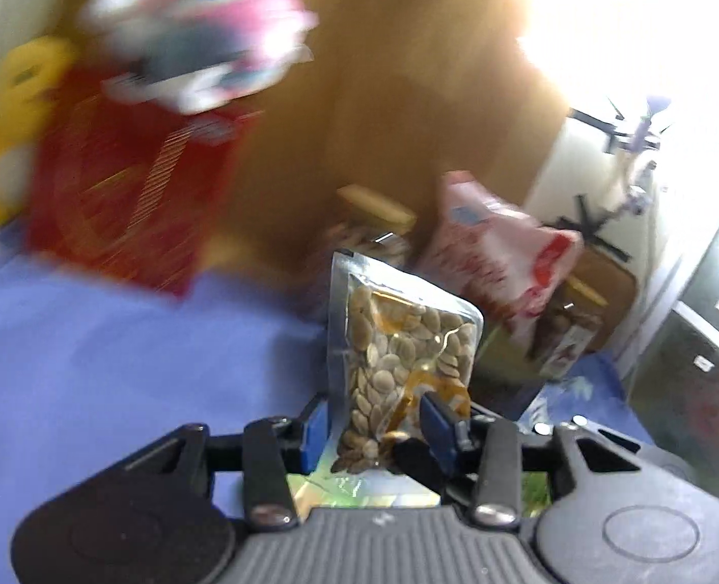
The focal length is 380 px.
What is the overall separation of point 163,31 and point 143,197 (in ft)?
0.49

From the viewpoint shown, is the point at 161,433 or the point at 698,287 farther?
the point at 698,287

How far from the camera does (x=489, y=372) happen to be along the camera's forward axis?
313mm

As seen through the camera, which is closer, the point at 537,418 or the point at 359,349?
the point at 359,349

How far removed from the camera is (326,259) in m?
0.41

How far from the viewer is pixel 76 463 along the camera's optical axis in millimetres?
160

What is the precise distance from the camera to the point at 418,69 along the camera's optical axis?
0.40 meters

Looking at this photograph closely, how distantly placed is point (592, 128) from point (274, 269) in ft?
1.74

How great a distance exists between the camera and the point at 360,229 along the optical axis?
404mm

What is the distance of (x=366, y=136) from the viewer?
0.44 meters

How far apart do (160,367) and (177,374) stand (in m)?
0.02

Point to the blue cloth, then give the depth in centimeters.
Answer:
(119, 371), 23.9 centimeters

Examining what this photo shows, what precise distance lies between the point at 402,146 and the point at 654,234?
0.57 m

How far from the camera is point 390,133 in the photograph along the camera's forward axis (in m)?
0.44

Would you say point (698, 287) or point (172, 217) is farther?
point (698, 287)

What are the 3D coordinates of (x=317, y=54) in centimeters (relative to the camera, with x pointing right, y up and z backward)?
(-5.2, 27.7, -37.8)

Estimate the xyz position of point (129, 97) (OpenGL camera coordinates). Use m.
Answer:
(-0.200, 0.170, -0.252)

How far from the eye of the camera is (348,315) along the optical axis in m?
0.15
